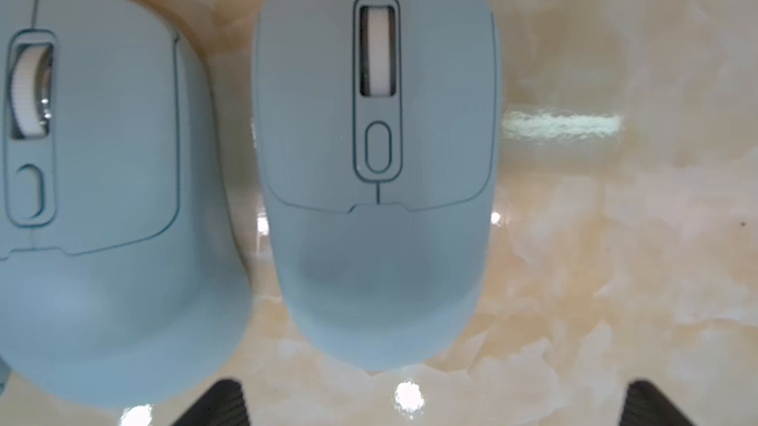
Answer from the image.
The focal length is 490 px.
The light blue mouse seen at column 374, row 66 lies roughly 67 mm from the fingertips.
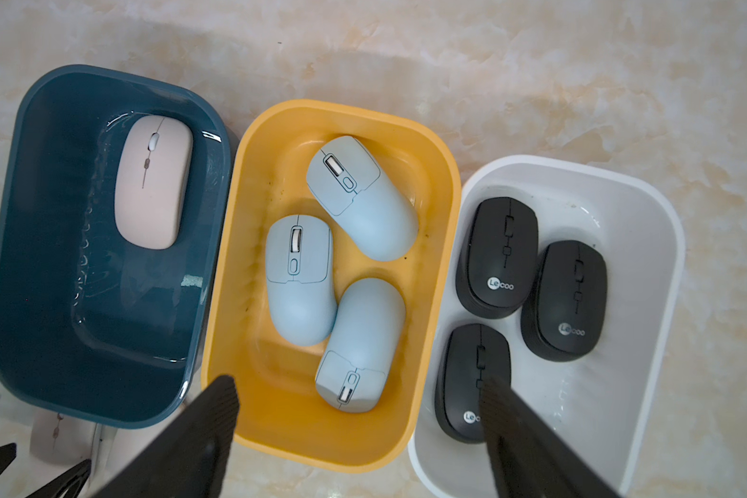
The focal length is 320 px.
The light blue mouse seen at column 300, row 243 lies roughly 181 mm from the fingertips.
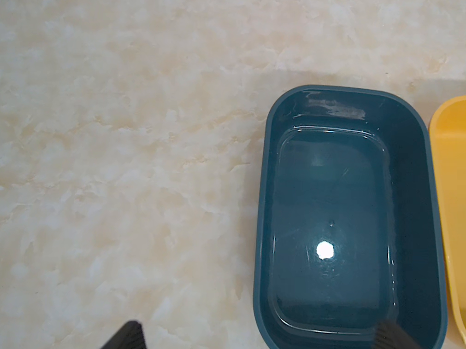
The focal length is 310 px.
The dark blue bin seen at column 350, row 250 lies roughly 259 mm from the fingertips.
